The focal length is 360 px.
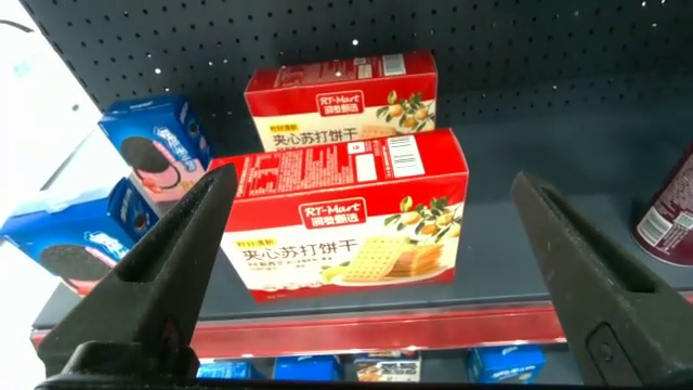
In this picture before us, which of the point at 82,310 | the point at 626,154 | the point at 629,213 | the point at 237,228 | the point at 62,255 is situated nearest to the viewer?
the point at 82,310

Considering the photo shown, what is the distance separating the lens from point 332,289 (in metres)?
0.352

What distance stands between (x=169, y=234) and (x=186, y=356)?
0.030 metres

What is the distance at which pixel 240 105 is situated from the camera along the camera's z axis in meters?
0.527

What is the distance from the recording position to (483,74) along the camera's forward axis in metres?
0.490

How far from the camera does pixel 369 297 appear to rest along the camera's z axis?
1.164 feet

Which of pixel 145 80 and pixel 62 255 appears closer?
pixel 62 255

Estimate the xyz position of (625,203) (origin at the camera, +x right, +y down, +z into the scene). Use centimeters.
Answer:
(32.0, 0.2, 40.1)

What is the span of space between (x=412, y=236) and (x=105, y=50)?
48.3 cm

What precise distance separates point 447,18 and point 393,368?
0.543 m

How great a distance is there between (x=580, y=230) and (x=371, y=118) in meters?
0.323

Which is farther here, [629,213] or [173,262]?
[629,213]

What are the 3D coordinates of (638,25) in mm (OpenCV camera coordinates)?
(367, -221, 439)

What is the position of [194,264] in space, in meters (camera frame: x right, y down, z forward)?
(-0.039, 0.017, 0.091)

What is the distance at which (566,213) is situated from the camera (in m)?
0.096

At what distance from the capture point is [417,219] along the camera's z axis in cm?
27.7

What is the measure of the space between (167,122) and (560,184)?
48.1 cm

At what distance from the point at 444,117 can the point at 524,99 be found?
0.381 feet

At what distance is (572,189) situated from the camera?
0.425 meters

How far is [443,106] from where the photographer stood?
52.3 centimetres

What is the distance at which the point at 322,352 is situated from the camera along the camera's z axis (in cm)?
37.1

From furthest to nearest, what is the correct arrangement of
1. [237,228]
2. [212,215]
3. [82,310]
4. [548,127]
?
[548,127], [237,228], [212,215], [82,310]

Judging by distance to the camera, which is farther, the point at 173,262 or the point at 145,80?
the point at 145,80
